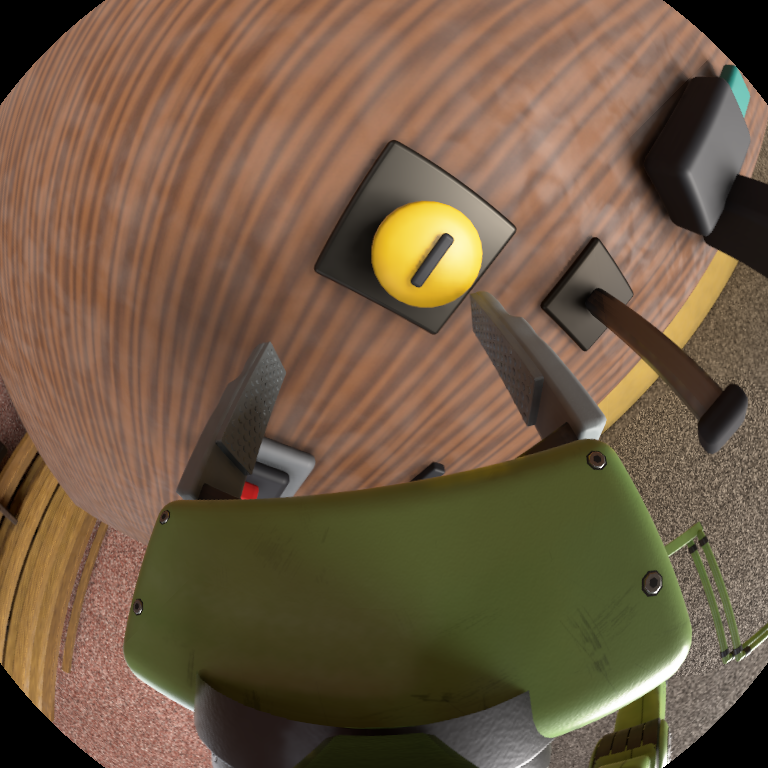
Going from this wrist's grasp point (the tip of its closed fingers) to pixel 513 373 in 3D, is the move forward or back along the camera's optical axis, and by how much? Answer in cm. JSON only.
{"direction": "back", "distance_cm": 5.1}

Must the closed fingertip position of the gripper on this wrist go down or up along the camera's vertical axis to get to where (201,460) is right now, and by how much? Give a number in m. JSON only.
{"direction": "down", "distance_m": 0.051}

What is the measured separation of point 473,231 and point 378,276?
48mm

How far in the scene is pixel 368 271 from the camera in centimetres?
15.5

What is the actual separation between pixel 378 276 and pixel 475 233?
49mm

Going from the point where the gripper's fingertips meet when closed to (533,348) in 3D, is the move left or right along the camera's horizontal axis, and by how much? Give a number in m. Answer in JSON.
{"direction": "right", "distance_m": 0.057}

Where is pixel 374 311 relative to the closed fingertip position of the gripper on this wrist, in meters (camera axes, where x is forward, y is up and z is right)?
(0.035, 0.021, 0.001)

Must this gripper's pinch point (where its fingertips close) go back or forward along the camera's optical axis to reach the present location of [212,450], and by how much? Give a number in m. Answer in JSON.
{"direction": "back", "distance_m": 0.057}

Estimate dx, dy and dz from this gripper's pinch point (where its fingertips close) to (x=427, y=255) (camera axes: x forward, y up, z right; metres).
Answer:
(-0.031, 0.029, 0.025)

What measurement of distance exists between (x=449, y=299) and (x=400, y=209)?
48 mm

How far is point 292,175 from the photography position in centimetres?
12.3

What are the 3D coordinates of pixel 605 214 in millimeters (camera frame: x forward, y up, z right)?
(131, 118, 154)

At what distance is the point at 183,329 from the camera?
176 mm

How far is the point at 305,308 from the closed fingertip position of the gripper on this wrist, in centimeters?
5.9

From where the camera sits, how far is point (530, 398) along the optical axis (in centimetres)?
8.3

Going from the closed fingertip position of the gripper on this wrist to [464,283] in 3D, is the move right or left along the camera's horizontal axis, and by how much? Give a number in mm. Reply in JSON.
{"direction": "right", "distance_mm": 44}

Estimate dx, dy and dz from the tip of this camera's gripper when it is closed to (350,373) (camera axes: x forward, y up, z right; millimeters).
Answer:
(65, -18, -18)

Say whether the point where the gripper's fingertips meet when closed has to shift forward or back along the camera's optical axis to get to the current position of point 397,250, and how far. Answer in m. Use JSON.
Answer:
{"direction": "back", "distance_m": 0.031}

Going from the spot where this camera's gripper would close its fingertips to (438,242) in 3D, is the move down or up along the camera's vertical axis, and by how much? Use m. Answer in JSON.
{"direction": "up", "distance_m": 0.034}

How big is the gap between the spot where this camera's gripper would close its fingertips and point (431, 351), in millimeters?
69
